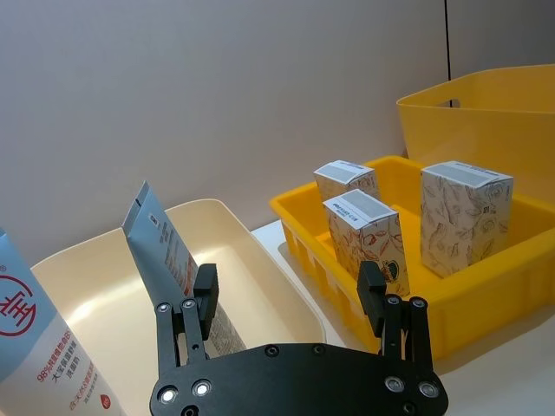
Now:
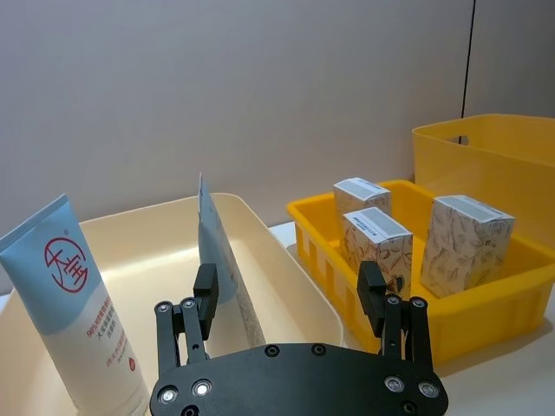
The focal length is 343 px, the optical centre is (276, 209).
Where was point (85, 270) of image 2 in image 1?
[32, 307]
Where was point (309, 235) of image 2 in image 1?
[294, 232]
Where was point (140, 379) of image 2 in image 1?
[119, 415]
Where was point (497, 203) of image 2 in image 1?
[497, 164]
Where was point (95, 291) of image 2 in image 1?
[48, 328]
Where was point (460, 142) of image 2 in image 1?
[452, 105]
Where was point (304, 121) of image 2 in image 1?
[279, 110]
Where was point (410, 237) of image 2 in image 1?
[396, 216]
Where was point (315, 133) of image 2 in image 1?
[292, 121]
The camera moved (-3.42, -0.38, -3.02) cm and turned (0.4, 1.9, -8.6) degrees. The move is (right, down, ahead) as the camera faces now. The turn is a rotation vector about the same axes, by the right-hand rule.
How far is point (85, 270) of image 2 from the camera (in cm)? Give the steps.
Match in image 1: (32, 307)
Lens distortion: small
Corrected for the turn = (32, 307) rotated by (-0.4, -1.9, 8.6) degrees = (1, 273)
Shift in x = 1 - 85 = -84 px
Pixels from centre = 1 - 276 = -275 px
Depth = (focal length × move right - pixels from centre × move ahead) / shift = (343 × (-3.42) - (-275) × (-3.02)) / (-84) = (-1173.06 - 830.5) / (-84) = -2003.56 / (-84) = 23.9 cm
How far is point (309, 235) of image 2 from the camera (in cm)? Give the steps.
Match in image 1: (294, 232)
Lens distortion: small
Corrected for the turn = (294, 232) rotated by (-0.4, -1.9, 8.6) degrees = (279, 236)
Shift in x = 279 - 309 = -30 px
Pixels from centre = 279 - 276 = 3 px
Depth = (focal length × move right - pixels from centre × move ahead) / shift = (343 × (-3.42) - 3 × (-3.02)) / (-30) = (-1173.06 - (-9.06)) / (-30) = -1164 / (-30) = 38.8 cm
